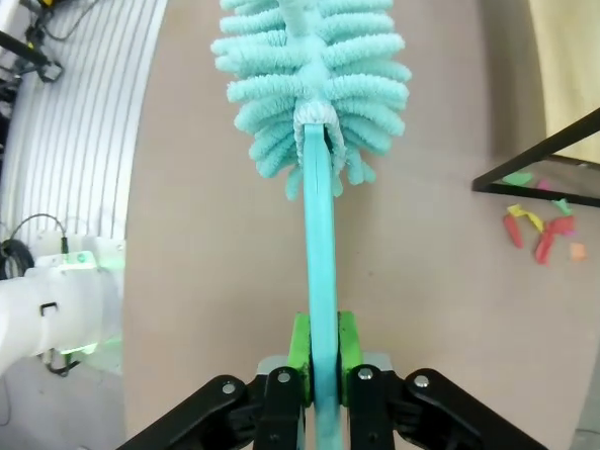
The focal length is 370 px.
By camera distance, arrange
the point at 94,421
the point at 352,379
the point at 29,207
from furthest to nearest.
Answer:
the point at 94,421 → the point at 29,207 → the point at 352,379

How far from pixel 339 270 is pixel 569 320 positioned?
0.821 feet

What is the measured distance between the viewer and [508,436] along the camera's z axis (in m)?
0.07

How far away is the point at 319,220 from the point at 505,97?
325 mm

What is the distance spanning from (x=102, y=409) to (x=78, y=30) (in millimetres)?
1118

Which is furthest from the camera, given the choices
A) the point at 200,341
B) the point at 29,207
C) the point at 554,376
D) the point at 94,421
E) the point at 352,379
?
the point at 94,421

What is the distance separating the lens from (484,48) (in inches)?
13.33

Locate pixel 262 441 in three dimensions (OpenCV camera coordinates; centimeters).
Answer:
(-0.9, 5.1, 7.7)

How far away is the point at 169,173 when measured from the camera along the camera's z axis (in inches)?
16.95

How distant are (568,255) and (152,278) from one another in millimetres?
471

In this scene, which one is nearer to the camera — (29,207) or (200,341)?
(200,341)

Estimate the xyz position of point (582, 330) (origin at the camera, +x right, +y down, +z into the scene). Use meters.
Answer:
(0.292, 0.107, 0.292)

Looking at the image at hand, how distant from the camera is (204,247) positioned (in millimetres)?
413

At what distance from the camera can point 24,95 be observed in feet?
2.32

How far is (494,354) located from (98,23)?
92.3 cm

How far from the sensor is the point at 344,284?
1.205ft

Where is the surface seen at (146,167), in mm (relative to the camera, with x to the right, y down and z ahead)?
(-195, -74, 439)

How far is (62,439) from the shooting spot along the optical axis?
1.04m

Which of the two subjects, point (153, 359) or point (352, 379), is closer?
point (352, 379)

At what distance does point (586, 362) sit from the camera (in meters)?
0.29

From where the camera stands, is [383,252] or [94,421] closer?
[383,252]

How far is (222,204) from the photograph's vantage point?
16.15 inches

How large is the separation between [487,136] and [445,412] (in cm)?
32.4
